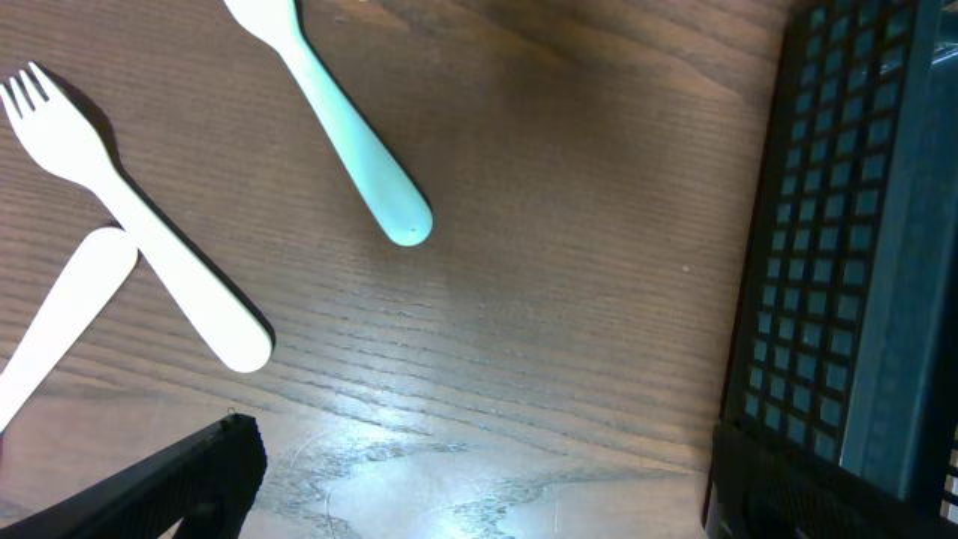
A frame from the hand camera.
**Question:** Should someone push the white handle at (101, 262) rightward, as the camera sees it, to bring it within the gripper's reach?
[A] no
[B] yes
**Answer:** B

**Question:** Suppose the white handle at (101, 262) gets carried past the pale blue handle at (394, 199) to its far side. Would it go left or right across the image?
[A] right
[B] left
**Answer:** A

